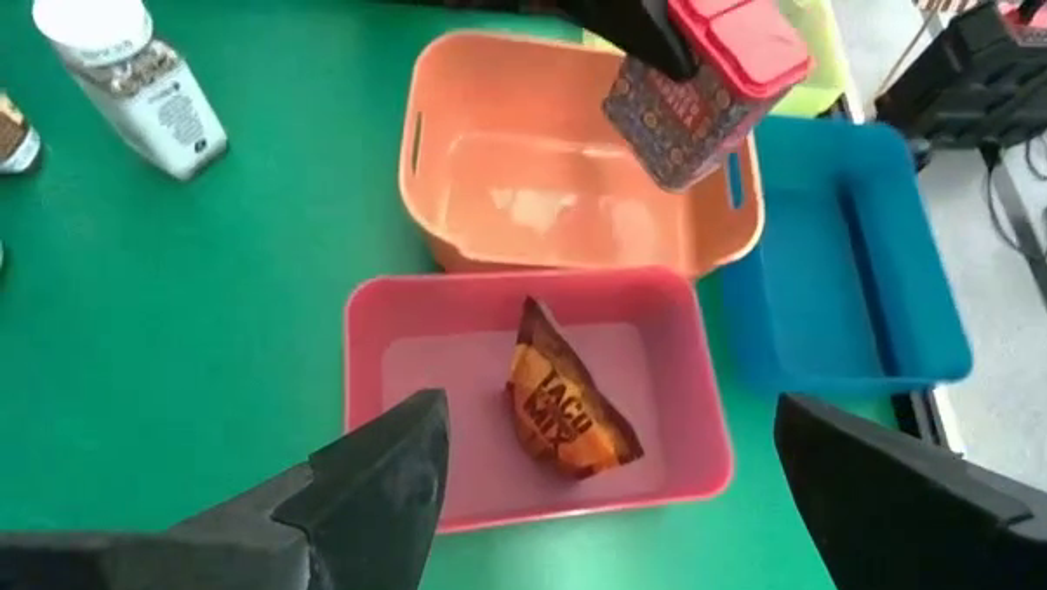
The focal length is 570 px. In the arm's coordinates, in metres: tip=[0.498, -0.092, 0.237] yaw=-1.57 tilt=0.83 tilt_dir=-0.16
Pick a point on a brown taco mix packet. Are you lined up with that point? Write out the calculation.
Brown taco mix packet: pixel (560, 413)
Spot straight below the gripper: (510, 532)
Error right in the picture ≈ 0.016 m
Error up in the picture ≈ 0.048 m
Picture right, in the arm's axes = (cos(yaw), sin(yaw)) = (cos(-1.57), sin(-1.57)) = (0.001, -1.000)
Picture up, in the arm's axes = (-sin(yaw), cos(yaw)) = (1.000, 0.001)
Move = error right × picture right + error up × picture up = 0.016 × (0.001, -1.000) + 0.048 × (1.000, 0.001) = (0.048, -0.016) m
Goal = tip + move = (0.498, -0.092) + (0.048, -0.016) = (0.546, -0.108) m
Length of the move = √(0.048² + (-0.016)²) = 0.051 m
Lined up (within 0.02 m)? 0.051 ≥ 0.02, so no
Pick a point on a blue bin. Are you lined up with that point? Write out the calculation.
Blue bin: pixel (842, 277)
Spot straight below the gripper: (510, 532)
Error right in the picture ≈ 0.237 m
Error up in the picture ≈ 0.181 m
Picture right, in the arm's axes = (cos(yaw), sin(yaw)) = (cos(-1.57), sin(-1.57)) = (0.001, -1.000)
Picture up, in the arm's axes = (-sin(yaw), cos(yaw)) = (1.000, 0.001)
Move = error right × picture right + error up × picture up = 0.237 × (0.001, -1.000) + 0.181 × (1.000, 0.001) = (0.181, -0.237) m
Goal = tip + move = (0.498, -0.092) + (0.181, -0.237) = (0.679, -0.329) m
Length of the move = √(0.181² + (-0.237)²) = 0.298 m
Lined up (within 0.02 m)? 0.298 ≥ 0.02, so no
